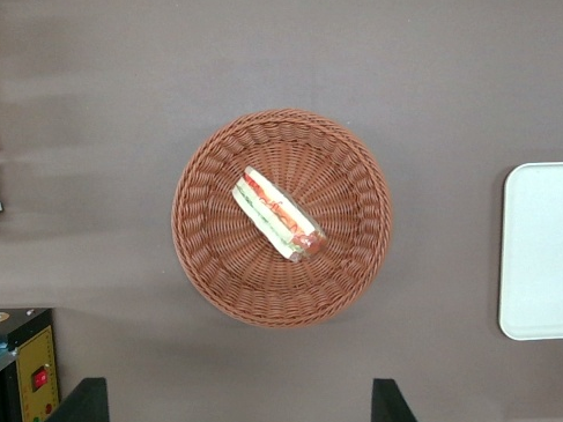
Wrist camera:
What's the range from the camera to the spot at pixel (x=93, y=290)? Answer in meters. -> 0.626 meters or so.
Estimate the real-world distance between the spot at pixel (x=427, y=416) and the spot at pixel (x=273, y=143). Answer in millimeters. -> ~491 millimeters
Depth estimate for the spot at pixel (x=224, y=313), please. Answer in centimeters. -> 63.0 centimeters or so.
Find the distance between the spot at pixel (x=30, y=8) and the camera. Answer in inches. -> Depth: 23.2 inches.
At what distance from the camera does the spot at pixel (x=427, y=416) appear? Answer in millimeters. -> The depth is 694 millimeters.
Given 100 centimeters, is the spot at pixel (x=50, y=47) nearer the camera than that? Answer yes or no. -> Yes
